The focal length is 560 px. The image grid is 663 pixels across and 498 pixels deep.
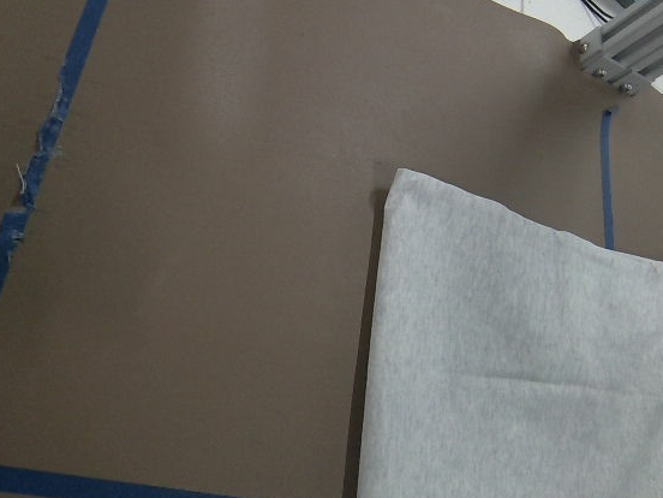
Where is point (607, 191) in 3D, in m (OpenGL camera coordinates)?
(0.222, 0.046, -0.457)

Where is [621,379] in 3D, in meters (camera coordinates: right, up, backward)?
(0.206, -0.093, -0.402)

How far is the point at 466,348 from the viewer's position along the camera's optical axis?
1.146 feet

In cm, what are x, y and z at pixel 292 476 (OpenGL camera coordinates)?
(-2.0, -11.5, -28.2)

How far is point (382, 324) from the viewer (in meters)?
0.322

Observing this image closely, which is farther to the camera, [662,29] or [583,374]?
[662,29]

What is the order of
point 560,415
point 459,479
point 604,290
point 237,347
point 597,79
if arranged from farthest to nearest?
point 597,79
point 604,290
point 560,415
point 459,479
point 237,347

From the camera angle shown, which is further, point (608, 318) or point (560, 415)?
point (608, 318)

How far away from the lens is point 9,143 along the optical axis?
267 millimetres

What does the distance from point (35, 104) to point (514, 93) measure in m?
0.340

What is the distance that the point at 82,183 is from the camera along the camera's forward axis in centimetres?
27.7

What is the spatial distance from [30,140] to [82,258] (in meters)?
0.065

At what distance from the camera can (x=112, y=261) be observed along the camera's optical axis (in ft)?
0.894

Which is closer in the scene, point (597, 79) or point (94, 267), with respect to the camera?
point (94, 267)

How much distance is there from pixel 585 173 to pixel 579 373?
0.534ft

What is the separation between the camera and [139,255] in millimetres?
279

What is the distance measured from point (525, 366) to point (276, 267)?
0.178m

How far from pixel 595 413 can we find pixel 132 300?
308mm

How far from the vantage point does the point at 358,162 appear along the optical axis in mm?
357

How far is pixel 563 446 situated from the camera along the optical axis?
14.22 inches

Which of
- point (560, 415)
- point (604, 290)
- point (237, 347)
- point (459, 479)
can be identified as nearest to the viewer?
point (237, 347)

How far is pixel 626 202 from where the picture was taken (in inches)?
18.26

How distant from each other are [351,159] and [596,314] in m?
0.214
